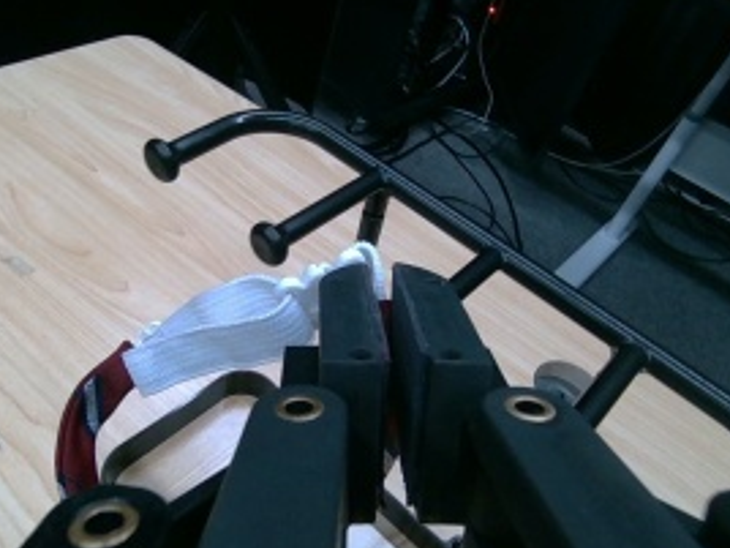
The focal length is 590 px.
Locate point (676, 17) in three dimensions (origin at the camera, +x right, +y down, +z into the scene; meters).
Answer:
(0.806, -0.664, 1.599)

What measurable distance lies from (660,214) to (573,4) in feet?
2.28

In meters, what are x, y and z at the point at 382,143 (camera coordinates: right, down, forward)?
(0.047, -0.371, 1.705)

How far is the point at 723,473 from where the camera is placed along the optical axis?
14.62 inches

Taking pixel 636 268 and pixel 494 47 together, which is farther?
pixel 494 47

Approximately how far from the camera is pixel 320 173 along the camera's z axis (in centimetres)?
50.9

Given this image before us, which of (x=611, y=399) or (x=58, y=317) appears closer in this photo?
(x=611, y=399)

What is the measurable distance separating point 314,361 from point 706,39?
5.979ft

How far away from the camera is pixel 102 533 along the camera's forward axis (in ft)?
0.19

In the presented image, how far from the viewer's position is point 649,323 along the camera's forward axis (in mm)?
1429

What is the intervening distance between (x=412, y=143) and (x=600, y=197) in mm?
575

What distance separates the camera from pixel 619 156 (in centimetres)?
183.7

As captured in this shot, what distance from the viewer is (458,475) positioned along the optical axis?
79 millimetres

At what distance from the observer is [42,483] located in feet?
0.91

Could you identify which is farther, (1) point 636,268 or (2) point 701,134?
(1) point 636,268

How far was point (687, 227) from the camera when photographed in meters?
1.77

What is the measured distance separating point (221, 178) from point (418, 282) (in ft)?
1.32

